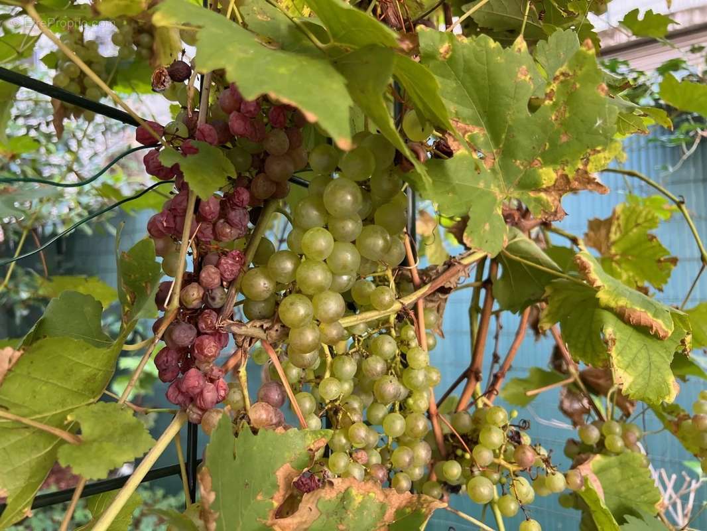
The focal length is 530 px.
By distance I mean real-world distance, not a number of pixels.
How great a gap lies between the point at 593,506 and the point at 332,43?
479 millimetres

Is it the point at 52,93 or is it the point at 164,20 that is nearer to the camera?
the point at 164,20

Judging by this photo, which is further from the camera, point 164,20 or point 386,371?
point 386,371

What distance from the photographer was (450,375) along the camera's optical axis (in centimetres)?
195

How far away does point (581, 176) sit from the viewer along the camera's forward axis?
1.24 feet

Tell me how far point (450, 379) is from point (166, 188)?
147 cm

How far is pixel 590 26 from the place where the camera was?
1.76 feet

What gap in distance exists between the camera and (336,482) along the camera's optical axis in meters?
0.32

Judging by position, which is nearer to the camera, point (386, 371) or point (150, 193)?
point (386, 371)

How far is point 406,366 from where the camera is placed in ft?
1.43

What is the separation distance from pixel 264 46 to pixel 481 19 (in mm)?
404

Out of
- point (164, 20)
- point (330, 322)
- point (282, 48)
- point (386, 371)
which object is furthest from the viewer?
point (386, 371)

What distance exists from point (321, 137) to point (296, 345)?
188 millimetres

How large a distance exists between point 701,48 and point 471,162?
1.67 metres

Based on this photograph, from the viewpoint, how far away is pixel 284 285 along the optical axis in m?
0.35

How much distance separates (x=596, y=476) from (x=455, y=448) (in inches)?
6.6

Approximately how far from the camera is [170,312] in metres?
0.31

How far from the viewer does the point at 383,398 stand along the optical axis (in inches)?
15.7

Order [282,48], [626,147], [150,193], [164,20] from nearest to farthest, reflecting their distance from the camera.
[164,20] → [282,48] → [150,193] → [626,147]

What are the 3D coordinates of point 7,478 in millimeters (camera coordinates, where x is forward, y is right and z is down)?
(272, -176, 108)

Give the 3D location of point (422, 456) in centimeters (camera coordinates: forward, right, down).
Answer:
(43, 5, 15)

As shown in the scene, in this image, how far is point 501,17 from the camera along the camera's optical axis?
57 cm

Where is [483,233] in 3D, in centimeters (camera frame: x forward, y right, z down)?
(37, 9, -2)
